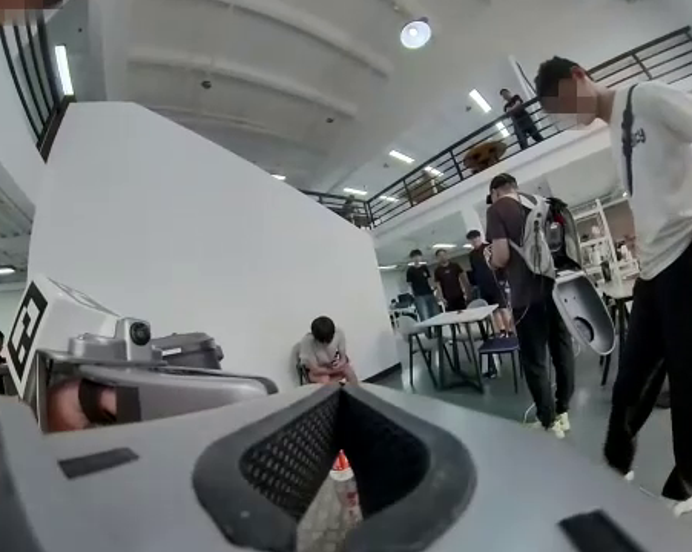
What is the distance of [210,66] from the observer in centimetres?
248.4

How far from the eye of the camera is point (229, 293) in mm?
1688

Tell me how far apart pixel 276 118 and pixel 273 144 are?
0.656 m

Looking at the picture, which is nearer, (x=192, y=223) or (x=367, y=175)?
(x=192, y=223)

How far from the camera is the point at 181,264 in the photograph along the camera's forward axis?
147.1cm

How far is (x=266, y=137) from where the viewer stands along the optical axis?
13.810 ft

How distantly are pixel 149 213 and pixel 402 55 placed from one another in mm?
4444

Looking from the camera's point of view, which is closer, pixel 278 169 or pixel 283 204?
pixel 283 204

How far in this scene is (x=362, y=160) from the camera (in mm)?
4932

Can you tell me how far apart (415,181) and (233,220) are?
10.915ft

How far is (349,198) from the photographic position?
5.011 m

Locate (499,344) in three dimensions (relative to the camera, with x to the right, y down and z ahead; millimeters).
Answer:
(1301, 596, 1741)

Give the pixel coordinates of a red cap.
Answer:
[342, 462]

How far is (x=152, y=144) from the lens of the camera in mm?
1420

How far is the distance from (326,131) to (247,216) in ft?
11.973

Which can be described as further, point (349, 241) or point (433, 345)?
point (349, 241)

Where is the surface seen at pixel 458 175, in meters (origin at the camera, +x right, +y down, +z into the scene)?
(1.885, -1.668, 3.458)

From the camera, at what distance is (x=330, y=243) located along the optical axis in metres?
2.580
